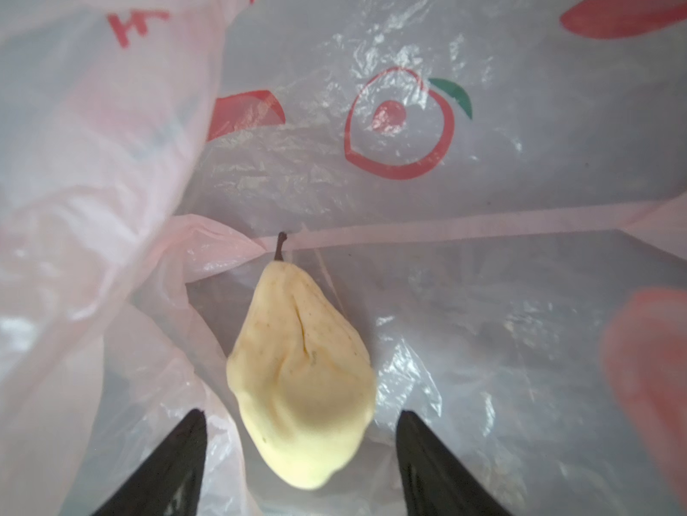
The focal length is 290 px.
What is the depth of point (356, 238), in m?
0.16
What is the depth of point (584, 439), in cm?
13.3
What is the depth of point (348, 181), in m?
0.16
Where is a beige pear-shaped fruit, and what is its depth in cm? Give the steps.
Location: (299, 423)
Opposite edges: (239, 405), (350, 324)
Size in pixels = √((350 - 239)² + (405 - 324)²) = 137 px
True size ≈ 6.2 cm
Depth = focal length · true size / size in pixels = 290 · 6.2 / 137 = 13.1 cm
